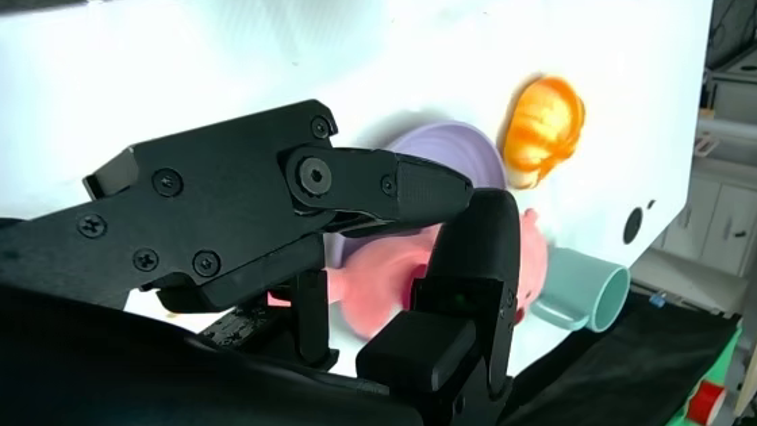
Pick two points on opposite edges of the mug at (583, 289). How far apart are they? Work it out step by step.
Physical size ≈ 8.2 cm
Edges: (570, 329), (594, 257)
Size in the image = √((594 − 570)² + (329 − 257)²) = 76 px
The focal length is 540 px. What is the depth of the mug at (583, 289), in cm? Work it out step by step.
Distance = focal length × physical size ÷ size in the image = 540 × 8.2 ÷ 76 = 58.3 cm
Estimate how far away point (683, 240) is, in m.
2.111
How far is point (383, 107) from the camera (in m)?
0.387
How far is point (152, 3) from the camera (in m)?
0.261
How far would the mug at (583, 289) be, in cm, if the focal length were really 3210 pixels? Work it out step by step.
Distance = focal length × physical size ÷ size in the image = 3210 × 8.2 ÷ 76 = 346.3 cm
